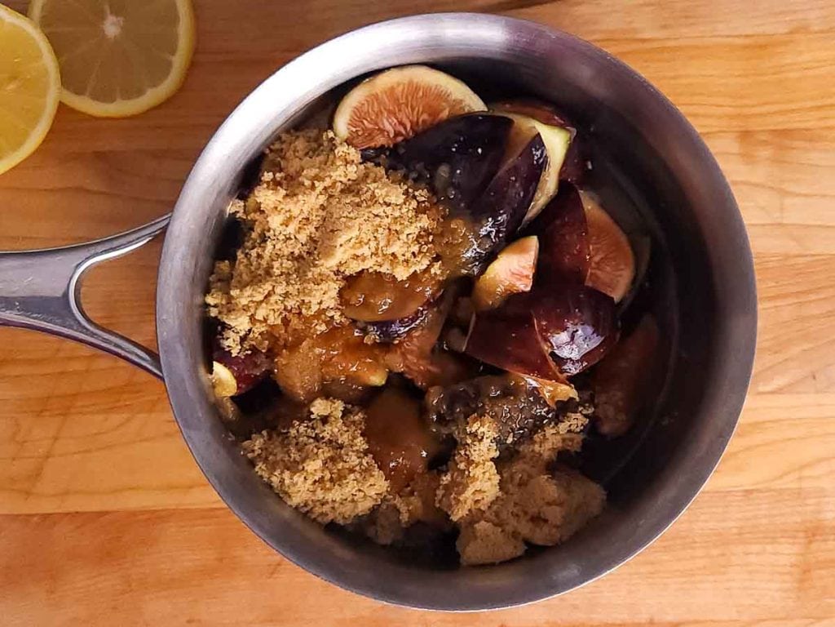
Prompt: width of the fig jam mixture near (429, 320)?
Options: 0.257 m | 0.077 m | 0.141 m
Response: 0.141 m

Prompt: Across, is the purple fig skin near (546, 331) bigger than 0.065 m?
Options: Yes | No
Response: No

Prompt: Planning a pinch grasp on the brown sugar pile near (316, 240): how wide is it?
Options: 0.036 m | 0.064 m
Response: 0.064 m

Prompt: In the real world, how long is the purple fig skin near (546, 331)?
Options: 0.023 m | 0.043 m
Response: 0.043 m

